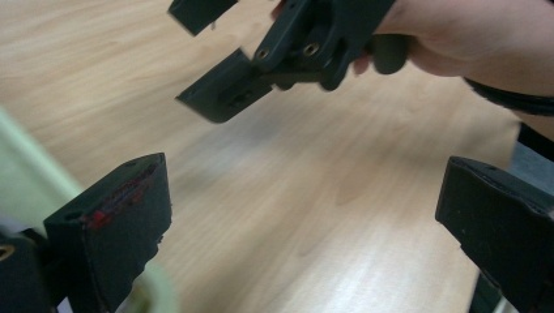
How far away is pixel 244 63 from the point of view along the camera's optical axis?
0.117 m

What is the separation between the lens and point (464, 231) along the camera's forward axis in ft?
0.261

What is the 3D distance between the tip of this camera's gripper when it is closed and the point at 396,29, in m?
0.084

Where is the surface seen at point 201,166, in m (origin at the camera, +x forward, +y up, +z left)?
(0.236, -0.009, 0.062)

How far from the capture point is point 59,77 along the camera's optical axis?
256 mm

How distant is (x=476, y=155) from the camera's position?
32.4cm

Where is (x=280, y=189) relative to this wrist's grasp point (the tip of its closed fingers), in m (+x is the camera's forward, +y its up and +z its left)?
(0.128, -0.022, 0.007)

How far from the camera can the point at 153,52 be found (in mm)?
302

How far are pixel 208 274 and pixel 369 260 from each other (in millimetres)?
123

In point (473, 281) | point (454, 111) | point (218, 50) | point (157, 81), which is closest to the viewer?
point (473, 281)

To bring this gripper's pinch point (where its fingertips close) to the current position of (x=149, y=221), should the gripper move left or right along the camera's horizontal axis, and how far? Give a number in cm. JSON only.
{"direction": "left", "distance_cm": 4.3}

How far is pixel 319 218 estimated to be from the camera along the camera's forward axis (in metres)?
0.233

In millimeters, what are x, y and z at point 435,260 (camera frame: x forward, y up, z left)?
(235, -87, -134)

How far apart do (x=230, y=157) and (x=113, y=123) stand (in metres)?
0.104

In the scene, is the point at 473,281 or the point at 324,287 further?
the point at 473,281

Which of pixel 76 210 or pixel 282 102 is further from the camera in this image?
pixel 282 102

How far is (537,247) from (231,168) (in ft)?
0.670

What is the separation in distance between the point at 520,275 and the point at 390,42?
14.1cm

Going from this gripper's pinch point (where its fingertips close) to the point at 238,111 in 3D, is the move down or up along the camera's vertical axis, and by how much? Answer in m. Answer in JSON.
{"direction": "up", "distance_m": 0.028}

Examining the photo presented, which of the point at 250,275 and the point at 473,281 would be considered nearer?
the point at 250,275

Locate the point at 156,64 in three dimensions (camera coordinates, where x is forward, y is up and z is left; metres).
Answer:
(0.293, 0.095, 0.124)

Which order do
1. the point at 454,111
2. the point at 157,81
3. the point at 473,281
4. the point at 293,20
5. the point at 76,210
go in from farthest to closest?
the point at 454,111 > the point at 157,81 > the point at 473,281 > the point at 293,20 > the point at 76,210

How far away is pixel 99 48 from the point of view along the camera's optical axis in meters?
0.287

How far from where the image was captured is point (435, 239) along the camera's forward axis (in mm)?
247

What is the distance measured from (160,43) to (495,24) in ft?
0.985

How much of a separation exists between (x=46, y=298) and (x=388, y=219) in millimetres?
244

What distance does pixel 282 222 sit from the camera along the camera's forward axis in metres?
0.224
